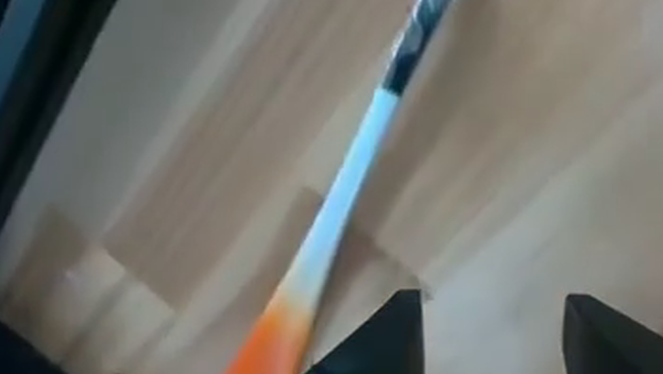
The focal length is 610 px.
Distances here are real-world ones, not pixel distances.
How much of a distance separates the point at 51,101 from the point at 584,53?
0.123 meters

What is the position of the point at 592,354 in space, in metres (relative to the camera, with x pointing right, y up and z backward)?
(0.038, -0.024, -0.083)

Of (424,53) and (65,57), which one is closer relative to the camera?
(424,53)

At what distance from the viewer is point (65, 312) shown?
0.187 metres

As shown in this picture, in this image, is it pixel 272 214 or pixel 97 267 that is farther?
pixel 97 267

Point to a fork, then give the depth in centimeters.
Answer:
(395,74), 12.1 centimeters

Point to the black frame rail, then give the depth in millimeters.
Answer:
[0, 91], 145 millimeters

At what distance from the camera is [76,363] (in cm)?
19.3

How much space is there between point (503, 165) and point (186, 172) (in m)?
0.076

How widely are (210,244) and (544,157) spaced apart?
0.280 ft

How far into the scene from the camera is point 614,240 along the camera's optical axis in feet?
0.397

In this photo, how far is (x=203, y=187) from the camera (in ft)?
0.509

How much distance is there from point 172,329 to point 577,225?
0.112 meters

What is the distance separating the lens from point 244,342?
16.7 centimetres

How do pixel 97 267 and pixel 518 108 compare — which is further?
pixel 97 267

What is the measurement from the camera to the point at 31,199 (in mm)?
177

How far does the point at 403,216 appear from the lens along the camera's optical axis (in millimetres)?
138

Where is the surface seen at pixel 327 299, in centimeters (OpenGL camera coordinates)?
(0.0, -2.8, -15.3)

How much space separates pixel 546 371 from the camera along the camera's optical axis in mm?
137
